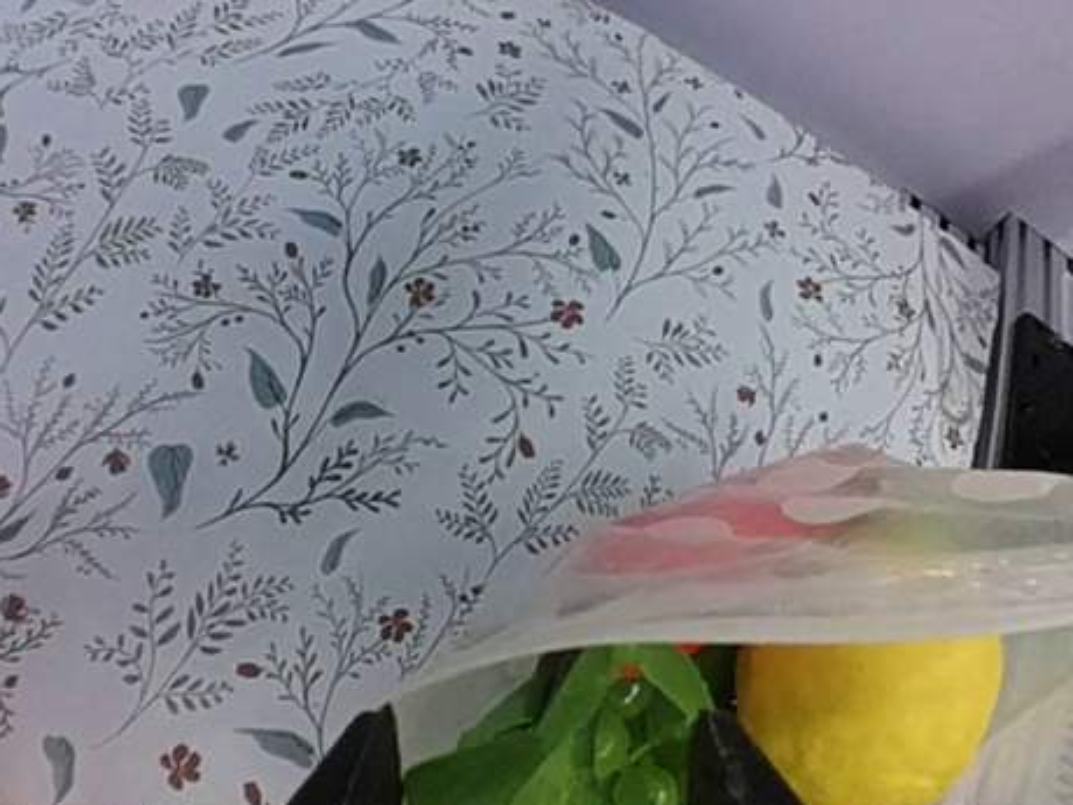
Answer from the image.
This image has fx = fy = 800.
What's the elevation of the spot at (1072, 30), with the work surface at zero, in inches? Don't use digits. six inches
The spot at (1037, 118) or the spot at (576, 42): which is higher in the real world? the spot at (1037, 118)
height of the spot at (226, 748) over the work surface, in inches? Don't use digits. zero inches
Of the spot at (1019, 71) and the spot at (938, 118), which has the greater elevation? the spot at (1019, 71)
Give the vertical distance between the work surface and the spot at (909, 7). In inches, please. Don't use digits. four inches
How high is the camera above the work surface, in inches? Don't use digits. thirteen inches
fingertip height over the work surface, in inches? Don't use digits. nine inches
